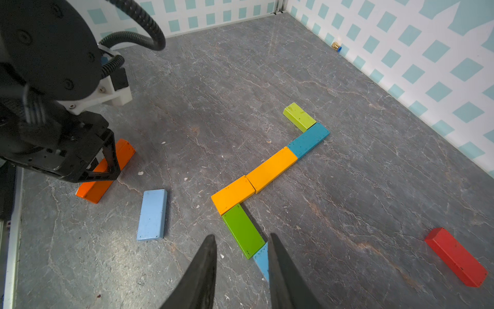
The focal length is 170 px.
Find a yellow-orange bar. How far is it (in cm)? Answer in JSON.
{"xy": [276, 164], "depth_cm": 28.4}
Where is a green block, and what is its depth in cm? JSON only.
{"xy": [249, 239], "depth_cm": 22.7}
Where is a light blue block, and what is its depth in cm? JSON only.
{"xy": [261, 260], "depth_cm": 21.7}
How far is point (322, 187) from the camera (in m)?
0.285
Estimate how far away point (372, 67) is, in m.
0.469
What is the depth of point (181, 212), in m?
0.253
